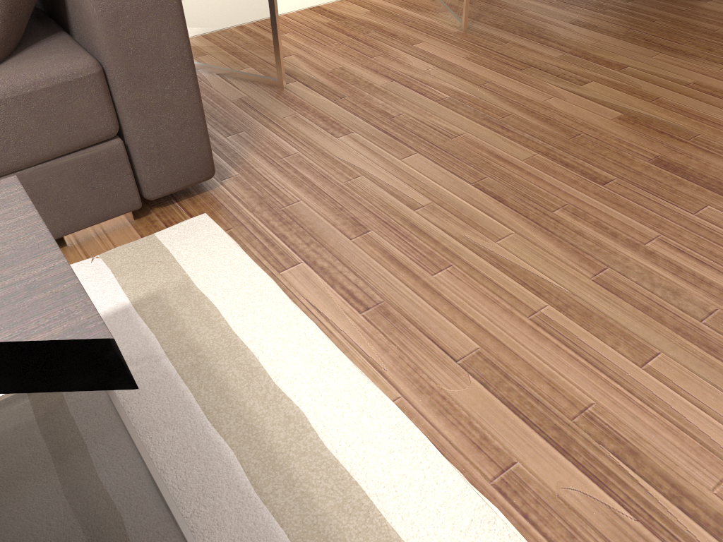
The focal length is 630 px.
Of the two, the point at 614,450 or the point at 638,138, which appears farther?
the point at 638,138

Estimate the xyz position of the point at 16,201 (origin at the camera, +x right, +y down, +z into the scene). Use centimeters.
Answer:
(-63, -13, 114)

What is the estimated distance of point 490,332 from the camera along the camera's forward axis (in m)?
1.63

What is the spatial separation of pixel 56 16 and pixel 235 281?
1048 mm

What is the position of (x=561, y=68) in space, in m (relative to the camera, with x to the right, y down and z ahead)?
(0.94, -0.95, 2.93)

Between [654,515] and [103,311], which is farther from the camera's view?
[103,311]

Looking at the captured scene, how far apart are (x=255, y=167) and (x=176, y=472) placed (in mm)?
1265

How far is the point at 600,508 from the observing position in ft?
4.11

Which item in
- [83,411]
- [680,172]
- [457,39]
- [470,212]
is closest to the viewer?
[83,411]

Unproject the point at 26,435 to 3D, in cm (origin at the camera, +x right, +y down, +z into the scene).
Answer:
(-59, 29, 109)

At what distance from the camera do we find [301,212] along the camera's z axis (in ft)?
6.80

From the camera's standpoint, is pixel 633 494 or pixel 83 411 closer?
pixel 83 411

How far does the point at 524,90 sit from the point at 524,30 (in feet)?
2.50

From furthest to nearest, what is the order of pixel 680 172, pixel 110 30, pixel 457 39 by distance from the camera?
1. pixel 457 39
2. pixel 680 172
3. pixel 110 30

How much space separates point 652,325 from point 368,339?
743 mm

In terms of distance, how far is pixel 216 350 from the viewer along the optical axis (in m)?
1.59

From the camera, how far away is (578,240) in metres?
1.92

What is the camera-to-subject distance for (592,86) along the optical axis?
2768 mm

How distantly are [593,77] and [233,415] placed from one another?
7.50ft

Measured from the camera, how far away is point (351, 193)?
216cm

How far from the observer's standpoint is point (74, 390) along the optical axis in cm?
87

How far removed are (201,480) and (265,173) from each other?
4.06ft

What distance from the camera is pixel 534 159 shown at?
2.30 meters
